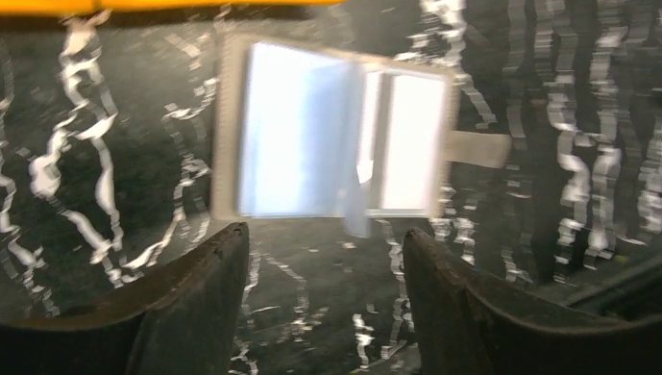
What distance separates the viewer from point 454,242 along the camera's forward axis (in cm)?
31.6

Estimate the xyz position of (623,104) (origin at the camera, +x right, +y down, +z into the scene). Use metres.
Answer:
(0.256, -0.073, 0.360)

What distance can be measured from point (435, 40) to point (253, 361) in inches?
9.61

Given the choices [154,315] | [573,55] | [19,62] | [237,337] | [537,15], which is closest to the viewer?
[154,315]

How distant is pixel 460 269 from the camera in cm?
10.0

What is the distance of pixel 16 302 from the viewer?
0.213 m

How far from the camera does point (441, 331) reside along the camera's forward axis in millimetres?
102

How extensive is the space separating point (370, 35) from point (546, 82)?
0.514 ft

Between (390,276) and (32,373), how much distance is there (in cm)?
26.6

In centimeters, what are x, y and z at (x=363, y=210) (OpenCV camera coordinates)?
(2.1, 1.5, 27.2)

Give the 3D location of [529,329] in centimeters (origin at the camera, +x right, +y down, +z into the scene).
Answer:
(2.8, 2.0, 5.9)

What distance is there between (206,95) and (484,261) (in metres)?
0.243

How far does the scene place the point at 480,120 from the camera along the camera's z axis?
305 millimetres

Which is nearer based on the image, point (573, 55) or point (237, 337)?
point (237, 337)

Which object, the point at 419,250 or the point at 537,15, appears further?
the point at 537,15

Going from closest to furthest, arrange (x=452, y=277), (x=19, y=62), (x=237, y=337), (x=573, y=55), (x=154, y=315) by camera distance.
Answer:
(x=154, y=315)
(x=452, y=277)
(x=19, y=62)
(x=237, y=337)
(x=573, y=55)

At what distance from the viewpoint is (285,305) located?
27.2 centimetres

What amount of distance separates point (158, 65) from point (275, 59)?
0.064m

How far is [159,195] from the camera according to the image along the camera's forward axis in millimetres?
231

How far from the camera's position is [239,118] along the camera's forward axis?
0.240m

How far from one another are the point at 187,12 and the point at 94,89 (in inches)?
2.48

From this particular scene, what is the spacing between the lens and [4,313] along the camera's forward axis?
212mm

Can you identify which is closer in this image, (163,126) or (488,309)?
(488,309)
